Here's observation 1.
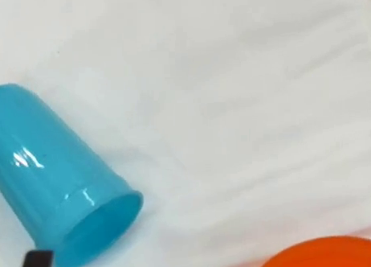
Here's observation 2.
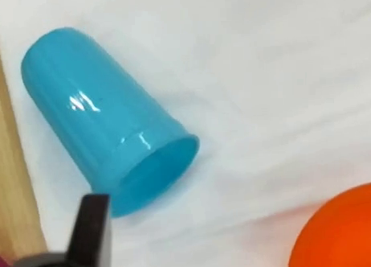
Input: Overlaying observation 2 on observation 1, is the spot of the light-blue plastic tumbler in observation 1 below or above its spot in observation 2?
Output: below
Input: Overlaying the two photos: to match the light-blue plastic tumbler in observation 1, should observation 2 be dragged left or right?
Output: left
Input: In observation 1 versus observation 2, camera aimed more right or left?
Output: right
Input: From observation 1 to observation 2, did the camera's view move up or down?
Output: down
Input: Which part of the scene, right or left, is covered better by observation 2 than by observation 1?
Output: left
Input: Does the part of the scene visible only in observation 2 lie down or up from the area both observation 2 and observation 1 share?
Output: down
